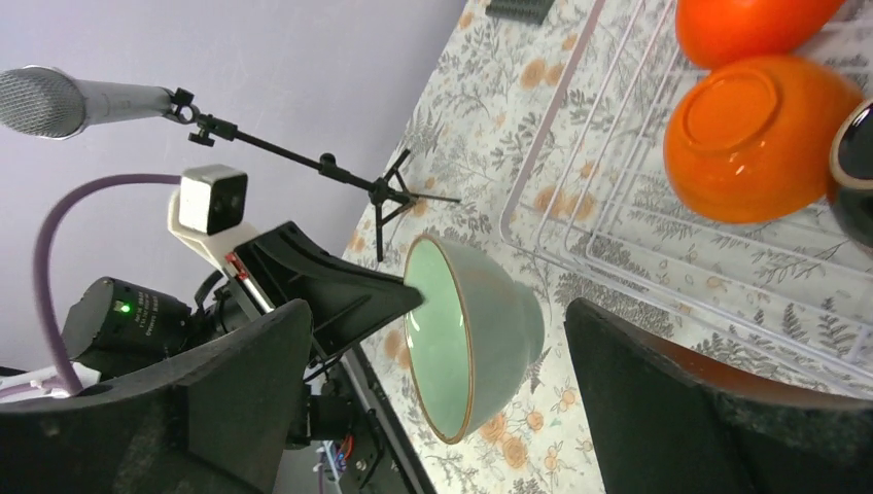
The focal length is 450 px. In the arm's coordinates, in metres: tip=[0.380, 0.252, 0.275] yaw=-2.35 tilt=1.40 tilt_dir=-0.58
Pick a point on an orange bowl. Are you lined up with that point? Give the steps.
Orange bowl: at (756, 120)
Going straight down, the gripper lands at: (731, 382)
Error right in the image ≈ 0.076 m
Error up in the image ≈ 0.134 m
Image right, in the arm's axes = (cos(yaw), sin(yaw)) = (cos(-2.35), sin(-2.35)) = (-0.703, -0.711)
Image up, in the arm's axes = (-sin(yaw), cos(yaw)) = (0.711, -0.703)
Move = error right · image right + error up · image up = 0.076 · (-0.703, -0.711) + 0.134 · (0.711, -0.703) = (0.042, -0.148) m
Target = tip + move = (0.380, 0.252) + (0.042, -0.148) = (0.422, 0.104) m
Distance to move = √(0.042² + (-0.148)²) = 0.154 m
Lined up (within 0.02 m)? 0.154 ≥ 0.02, so no
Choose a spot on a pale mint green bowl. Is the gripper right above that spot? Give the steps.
Pale mint green bowl: at (474, 326)
Going straight down, the gripper lands at: (731, 382)
Error right in the image ≈ -0.036 m
Error up in the image ≈ 0.009 m
Image right, in the arm's axes = (cos(yaw), sin(yaw)) = (cos(-2.35), sin(-2.35)) = (-0.703, -0.711)
Image up, in the arm's axes = (-sin(yaw), cos(yaw)) = (0.711, -0.703)
Move = error right · image right + error up · image up = -0.036 · (-0.703, -0.711) + 0.009 · (0.711, -0.703) = (0.032, 0.019) m
Target = tip + move = (0.380, 0.252) + (0.032, 0.019) = (0.412, 0.271) m
Distance to move = √(0.032² + 0.019²) = 0.037 m
Lined up (within 0.02 m)? 0.037 ≥ 0.02, so no
